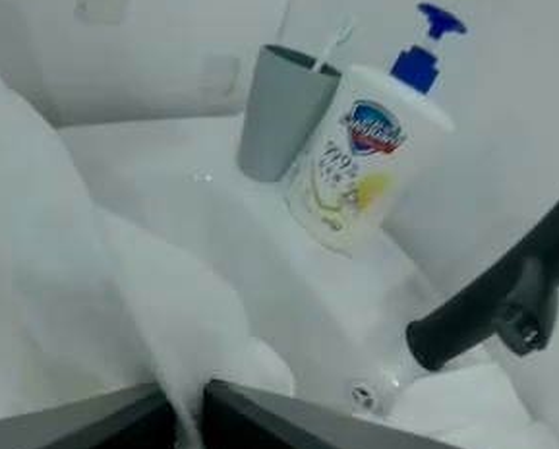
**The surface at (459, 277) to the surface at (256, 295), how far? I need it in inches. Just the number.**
8.2

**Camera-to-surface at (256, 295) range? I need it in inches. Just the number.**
9.7

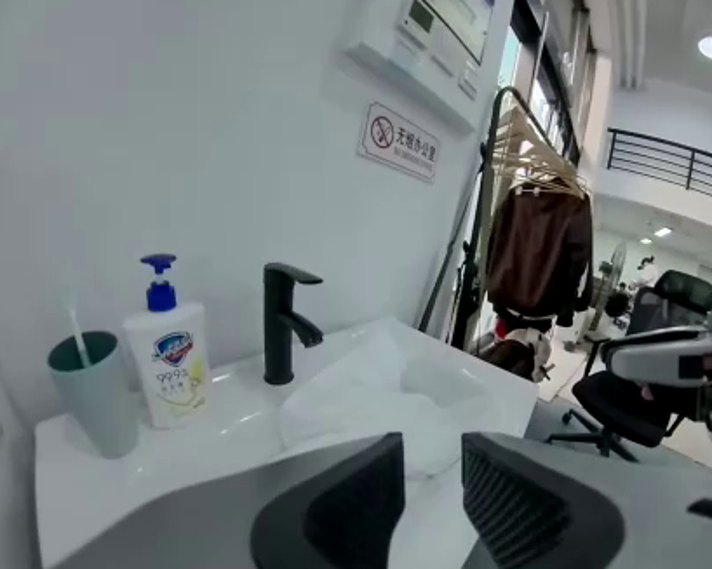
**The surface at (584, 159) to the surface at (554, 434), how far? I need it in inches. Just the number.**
162.3

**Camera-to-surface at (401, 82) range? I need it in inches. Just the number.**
18.8

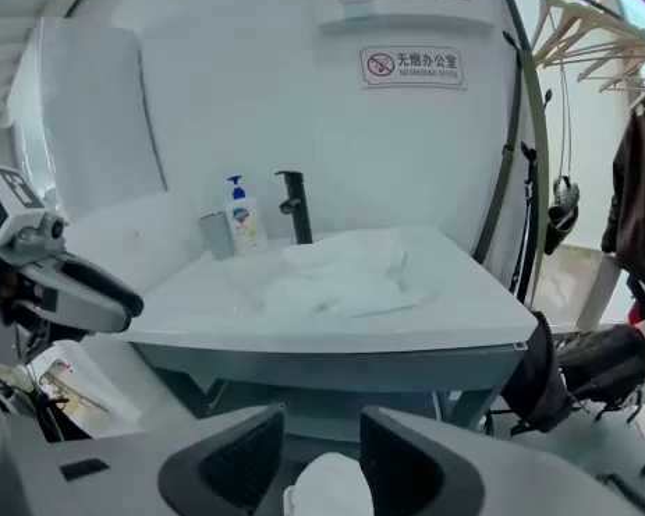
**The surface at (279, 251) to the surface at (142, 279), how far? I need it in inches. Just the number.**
15.0

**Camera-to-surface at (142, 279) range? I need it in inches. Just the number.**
18.2

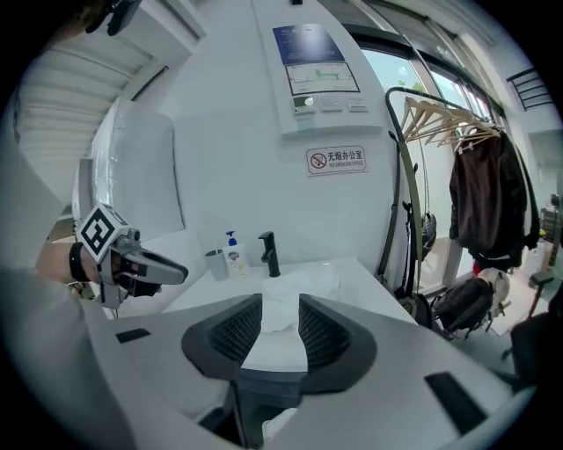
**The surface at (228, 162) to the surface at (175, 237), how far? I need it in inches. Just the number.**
16.5

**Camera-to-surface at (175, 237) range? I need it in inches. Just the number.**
19.7

